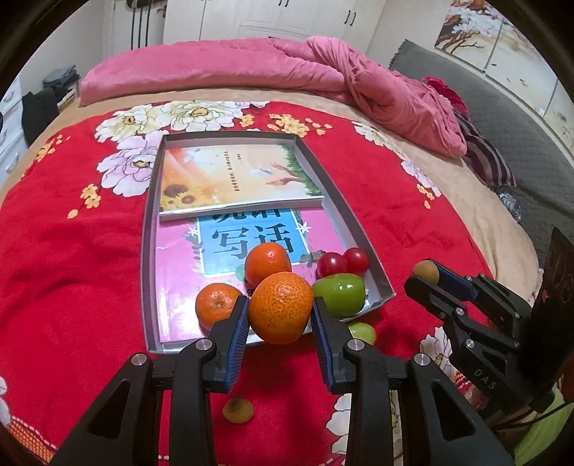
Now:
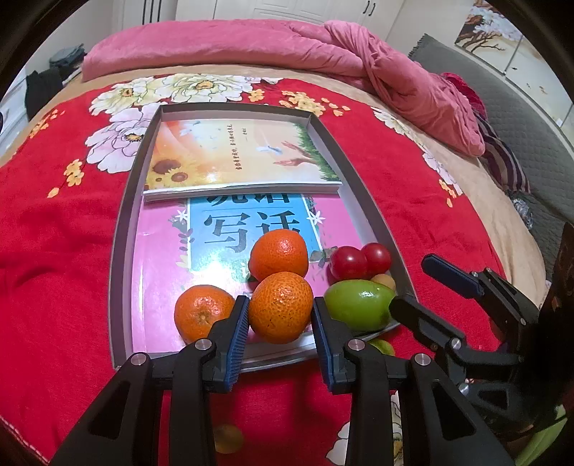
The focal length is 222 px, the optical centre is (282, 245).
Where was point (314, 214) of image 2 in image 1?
[301, 225]
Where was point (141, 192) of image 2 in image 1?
[157, 213]
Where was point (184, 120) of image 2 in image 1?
[186, 147]
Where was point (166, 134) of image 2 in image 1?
[172, 162]
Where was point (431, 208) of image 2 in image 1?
[408, 211]
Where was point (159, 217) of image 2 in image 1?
[174, 233]
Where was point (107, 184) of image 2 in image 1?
[124, 206]
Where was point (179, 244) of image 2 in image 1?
[193, 254]
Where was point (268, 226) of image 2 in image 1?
[264, 237]
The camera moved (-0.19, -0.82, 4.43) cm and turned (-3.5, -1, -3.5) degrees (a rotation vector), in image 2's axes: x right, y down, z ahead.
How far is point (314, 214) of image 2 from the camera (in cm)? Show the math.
Match in image 1: (301, 225)
Lens distortion: small
With the camera's turn undone = (301, 225) rotated by (3.5, 1, 3.5) degrees = (307, 213)
Disparity in x = 307 − 314 = -7 px, too small to triangulate
Depth by eye ≈ 21.7 cm
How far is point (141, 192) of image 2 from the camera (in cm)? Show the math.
Match in image 1: (157, 213)
Lens distortion: too large to triangulate
Depth by eye ≈ 17.2 cm
